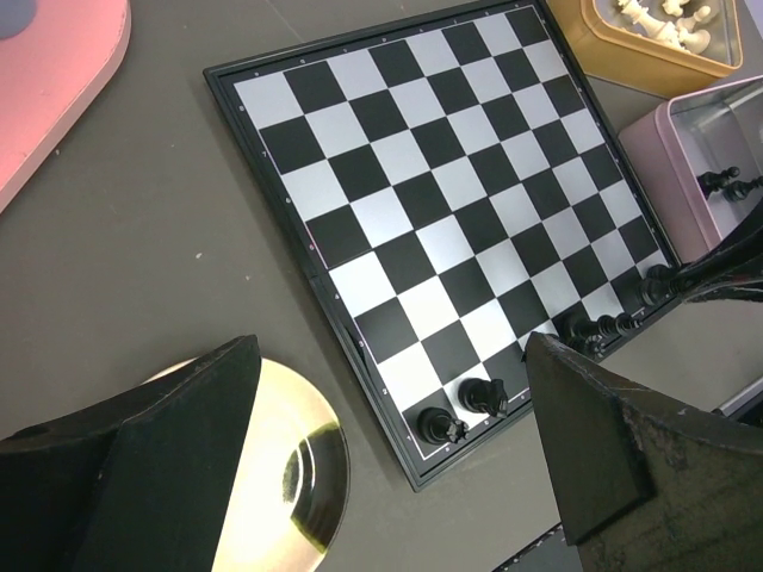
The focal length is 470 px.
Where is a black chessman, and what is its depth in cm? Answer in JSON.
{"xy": [438, 428], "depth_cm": 30.5}
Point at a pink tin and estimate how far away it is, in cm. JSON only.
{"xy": [708, 130], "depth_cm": 49.3}
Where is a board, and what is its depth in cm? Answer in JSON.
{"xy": [444, 173], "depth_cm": 35.7}
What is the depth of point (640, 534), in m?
0.080
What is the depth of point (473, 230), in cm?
35.6
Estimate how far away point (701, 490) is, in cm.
6.3
